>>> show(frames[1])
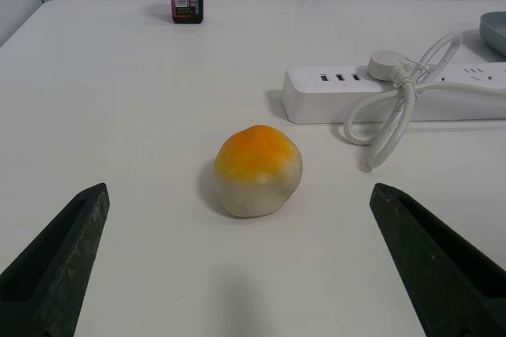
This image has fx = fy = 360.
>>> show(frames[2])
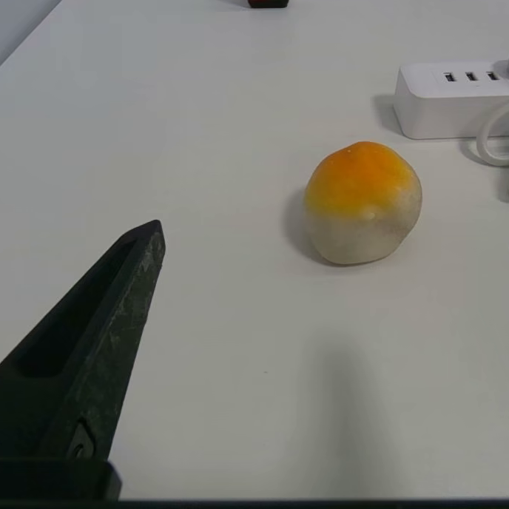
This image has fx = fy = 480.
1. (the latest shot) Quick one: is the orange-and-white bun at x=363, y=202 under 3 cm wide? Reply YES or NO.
NO
